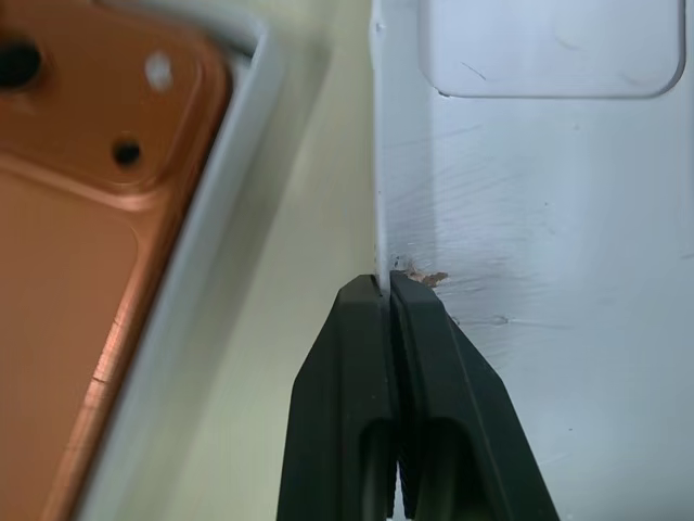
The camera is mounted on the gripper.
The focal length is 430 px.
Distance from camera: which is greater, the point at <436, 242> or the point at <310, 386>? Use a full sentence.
Seen from the camera, of the point at <436, 242> and the point at <310, 386> the further one is the point at <436, 242>.

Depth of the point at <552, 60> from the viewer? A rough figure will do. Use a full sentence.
Relative to the camera, the point at <552, 60> sits at a depth of 115 millimeters.

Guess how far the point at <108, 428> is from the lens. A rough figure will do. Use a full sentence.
Relative to the camera, the point at <108, 428> sits at a depth of 99 millimeters.

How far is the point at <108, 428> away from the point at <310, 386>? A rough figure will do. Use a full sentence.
Measured point to point, the point at <108, 428> and the point at <310, 386> are 64 millimeters apart.

